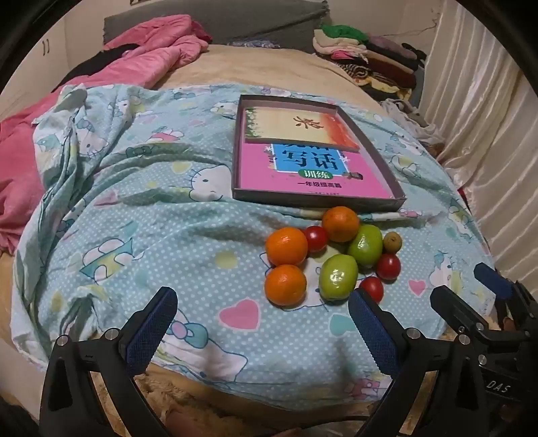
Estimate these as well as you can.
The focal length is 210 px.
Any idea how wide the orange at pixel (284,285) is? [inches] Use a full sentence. The span of the orange at pixel (284,285) from edge to edge is 1.5 inches.
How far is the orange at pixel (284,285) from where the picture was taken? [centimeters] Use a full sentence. The orange at pixel (284,285) is at a depth of 17.1 centimeters.
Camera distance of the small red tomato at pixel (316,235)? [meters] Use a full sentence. From the lens, the small red tomato at pixel (316,235) is about 0.211 meters away.
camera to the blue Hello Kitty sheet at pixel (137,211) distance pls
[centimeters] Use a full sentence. From where the picture was taken, the blue Hello Kitty sheet at pixel (137,211) is about 21.3 centimeters away.
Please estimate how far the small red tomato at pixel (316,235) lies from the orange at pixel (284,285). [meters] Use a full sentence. distance from the small red tomato at pixel (316,235) to the orange at pixel (284,285) is roughly 0.068 meters
